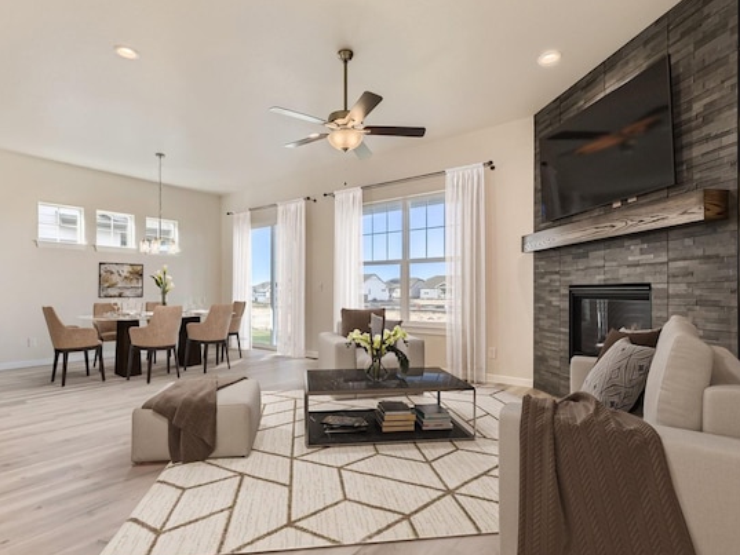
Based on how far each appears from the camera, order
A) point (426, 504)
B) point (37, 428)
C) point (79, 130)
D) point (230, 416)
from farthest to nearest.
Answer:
1. point (79, 130)
2. point (37, 428)
3. point (230, 416)
4. point (426, 504)

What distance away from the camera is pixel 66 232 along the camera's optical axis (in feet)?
19.7

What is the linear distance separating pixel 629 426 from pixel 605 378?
0.76 meters

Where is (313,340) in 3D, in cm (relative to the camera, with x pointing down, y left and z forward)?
(102, 92, 654)

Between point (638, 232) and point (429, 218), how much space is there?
2.69m

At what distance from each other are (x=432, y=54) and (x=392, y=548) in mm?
3343

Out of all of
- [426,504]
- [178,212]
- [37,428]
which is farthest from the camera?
[178,212]

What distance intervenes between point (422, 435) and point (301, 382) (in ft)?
7.19

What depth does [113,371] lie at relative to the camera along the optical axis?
5.26m

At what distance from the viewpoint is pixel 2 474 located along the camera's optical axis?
2318 mm

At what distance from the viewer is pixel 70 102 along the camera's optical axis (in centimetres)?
395

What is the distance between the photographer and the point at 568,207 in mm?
3929

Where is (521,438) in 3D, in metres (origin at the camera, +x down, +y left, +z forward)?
(0.52, -0.49, 1.35)

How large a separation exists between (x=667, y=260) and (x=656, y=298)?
0.28 meters

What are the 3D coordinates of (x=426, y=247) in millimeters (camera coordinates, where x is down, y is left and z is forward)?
(-400, -738, 5474)

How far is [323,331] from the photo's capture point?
645 cm

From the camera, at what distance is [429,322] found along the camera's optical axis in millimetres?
5377

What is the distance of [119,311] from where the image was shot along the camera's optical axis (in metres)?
5.84

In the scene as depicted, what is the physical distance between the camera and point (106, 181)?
6.40 m

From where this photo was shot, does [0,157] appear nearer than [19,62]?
No

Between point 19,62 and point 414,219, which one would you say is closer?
point 19,62

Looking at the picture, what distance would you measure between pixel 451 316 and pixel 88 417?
150 inches

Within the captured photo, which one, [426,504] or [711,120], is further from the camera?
[711,120]
